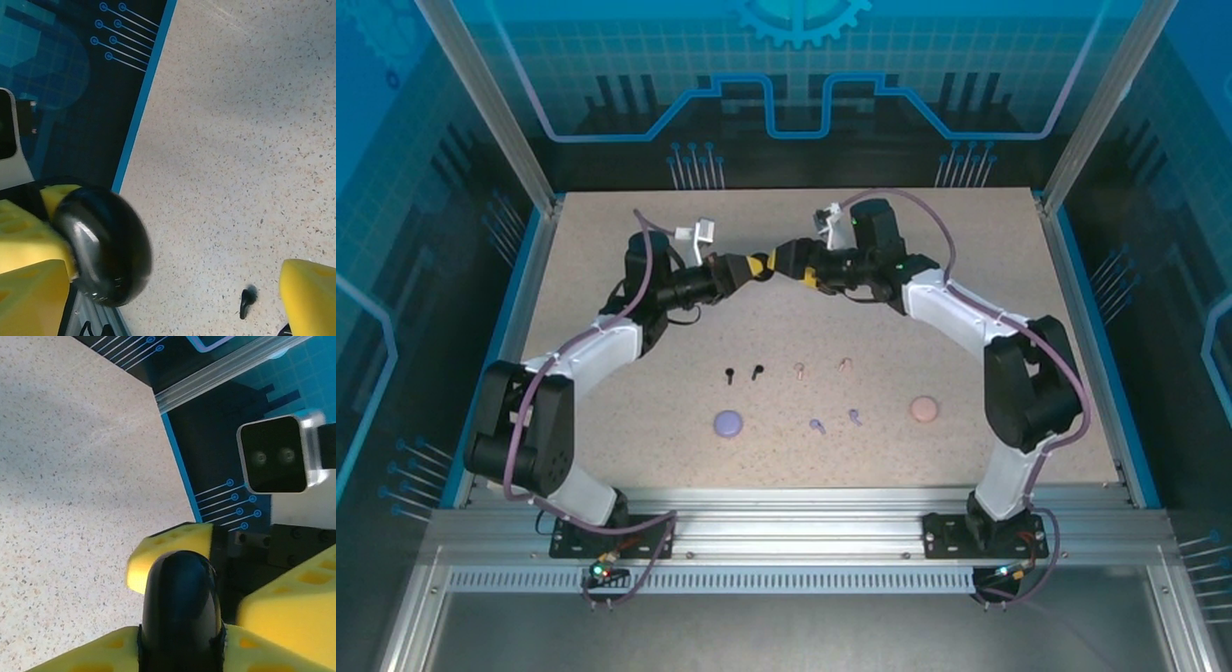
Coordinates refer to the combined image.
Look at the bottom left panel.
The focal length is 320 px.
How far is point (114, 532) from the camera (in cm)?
45.1
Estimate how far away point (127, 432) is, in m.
0.581
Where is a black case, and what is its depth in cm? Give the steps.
Pixel: (181, 620)
Edges: (138, 637), (222, 637)
Size in pixels = 222 - 138 = 84 px
Actual size ≈ 2.1 cm
Depth = focal length * actual size / size in pixels = 320 * 2.1 / 84 = 8.0 cm
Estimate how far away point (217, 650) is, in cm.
7.6
